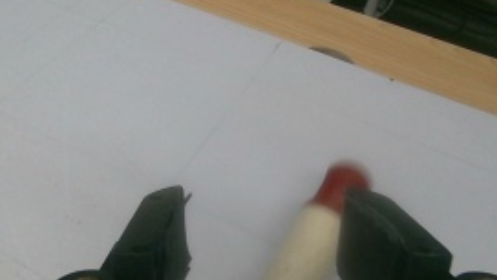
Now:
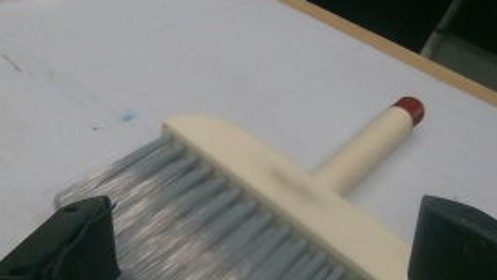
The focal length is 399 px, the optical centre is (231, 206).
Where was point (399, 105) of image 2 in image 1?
[321, 200]
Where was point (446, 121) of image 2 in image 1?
[403, 168]
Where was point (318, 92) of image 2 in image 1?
[210, 178]
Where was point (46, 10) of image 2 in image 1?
out of view
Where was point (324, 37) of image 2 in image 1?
[223, 49]
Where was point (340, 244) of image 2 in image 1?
out of view
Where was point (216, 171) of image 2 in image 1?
out of view
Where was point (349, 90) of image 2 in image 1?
[258, 155]
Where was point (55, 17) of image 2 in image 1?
out of view
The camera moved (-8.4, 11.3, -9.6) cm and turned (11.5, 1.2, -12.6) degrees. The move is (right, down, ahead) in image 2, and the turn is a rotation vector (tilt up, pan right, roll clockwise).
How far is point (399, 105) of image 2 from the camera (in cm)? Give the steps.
Same point in image 1: (321, 200)
Lens distortion: small
Without the rotation = (321, 200) rotated by (-11.5, -1.2, 12.6) degrees = (304, 300)
Disparity in y = 300 - 105 = 195 px
Pixels from centre = 300 - 206 = 94 px
Depth = (focal length * move down - pixels from centre * move ahead) / disparity = (399 * 11.3 - 94 * (-9.6)) / 195 = (4508.7 - (-902.4)) / 195 = 5411.1 / 195 = 27.7 cm
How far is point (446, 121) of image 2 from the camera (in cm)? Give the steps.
Same point in image 1: (403, 168)
Lens distortion: small
Without the rotation = (403, 168) rotated by (-11.5, -1.2, 12.6) degrees = (390, 285)
Disparity in y = 285 - 121 = 164 px
Pixels from centre = 285 - 206 = 79 px
Depth = (focal length * move down - pixels from centre * move ahead) / disparity = (399 * 11.3 - 79 * (-9.6)) / 164 = (4508.7 - (-758.4)) / 164 = 5267.1 / 164 = 32.1 cm
